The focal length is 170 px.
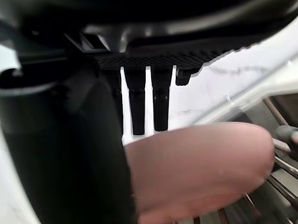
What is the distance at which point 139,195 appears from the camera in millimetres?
92

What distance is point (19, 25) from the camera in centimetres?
4.5

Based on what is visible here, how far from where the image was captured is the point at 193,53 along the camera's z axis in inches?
2.61

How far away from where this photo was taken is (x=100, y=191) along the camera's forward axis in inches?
2.33

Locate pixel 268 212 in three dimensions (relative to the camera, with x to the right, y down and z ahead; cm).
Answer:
(9.4, 8.0, 13.6)

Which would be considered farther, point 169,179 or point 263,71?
point 263,71

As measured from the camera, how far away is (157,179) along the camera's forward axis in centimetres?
9.3

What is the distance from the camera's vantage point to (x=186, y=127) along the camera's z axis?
0.331 ft

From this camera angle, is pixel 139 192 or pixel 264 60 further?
pixel 264 60

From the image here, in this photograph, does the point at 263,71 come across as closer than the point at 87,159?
No

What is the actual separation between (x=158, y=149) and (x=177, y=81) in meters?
0.083

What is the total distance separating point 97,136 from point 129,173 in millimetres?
27

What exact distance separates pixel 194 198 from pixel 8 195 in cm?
60.0

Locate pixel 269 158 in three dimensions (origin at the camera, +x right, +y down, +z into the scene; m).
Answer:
(0.079, 0.031, 0.114)

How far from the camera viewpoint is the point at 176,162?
0.307 feet

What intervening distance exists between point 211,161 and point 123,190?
0.174 ft

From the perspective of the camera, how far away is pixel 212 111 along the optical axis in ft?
1.322
